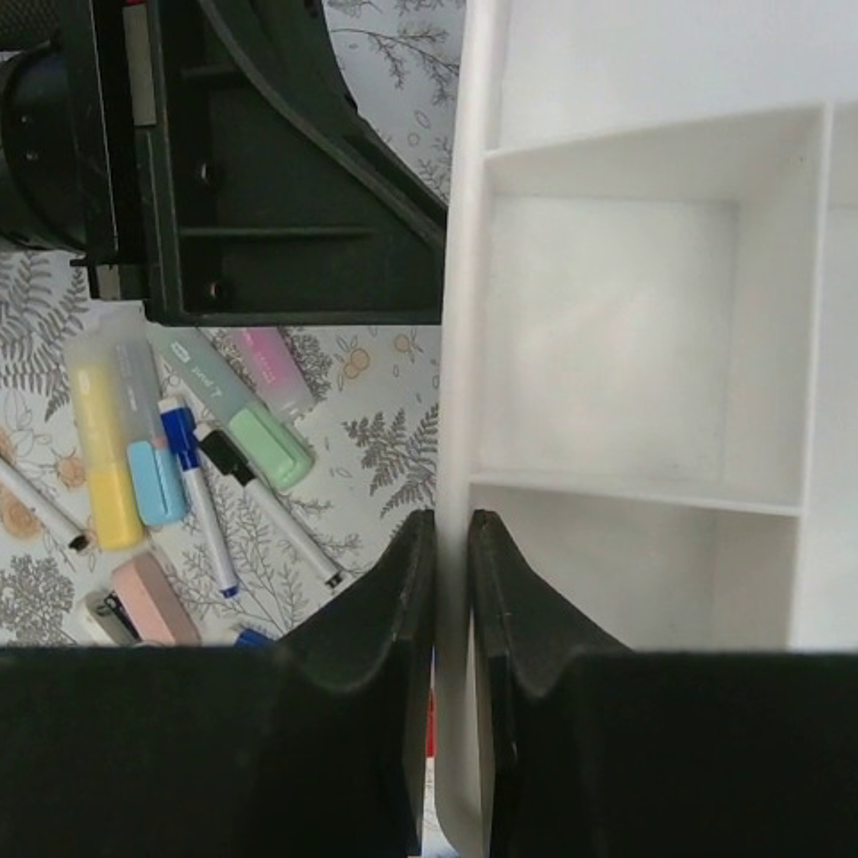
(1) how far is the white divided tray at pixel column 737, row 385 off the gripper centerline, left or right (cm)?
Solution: right by 6.1
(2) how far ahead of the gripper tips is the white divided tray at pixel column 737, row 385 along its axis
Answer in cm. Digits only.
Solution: 2.6
